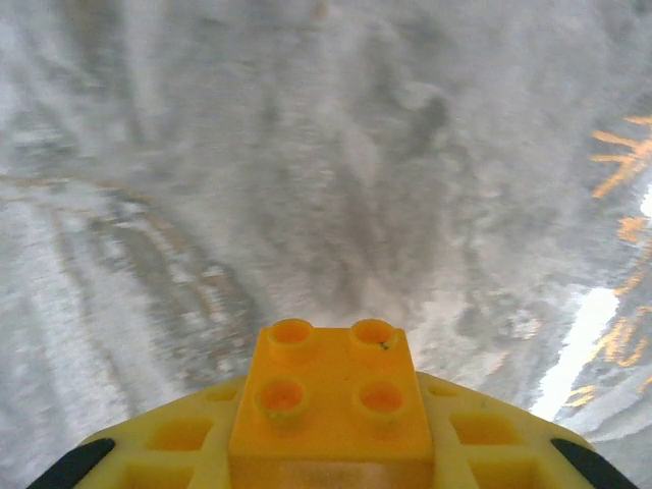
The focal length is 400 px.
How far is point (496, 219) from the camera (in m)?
0.10
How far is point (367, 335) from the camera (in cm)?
7.6
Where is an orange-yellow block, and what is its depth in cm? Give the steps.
Pixel: (331, 412)
Edges: (240, 403), (422, 403)
Size in the image = 422 - 240 = 182 px
True size ~ 3.0 cm
Distance from the camera = focal length * true size / size in the image = 400 * 3.0 / 182 = 6.6 cm
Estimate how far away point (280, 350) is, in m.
0.07
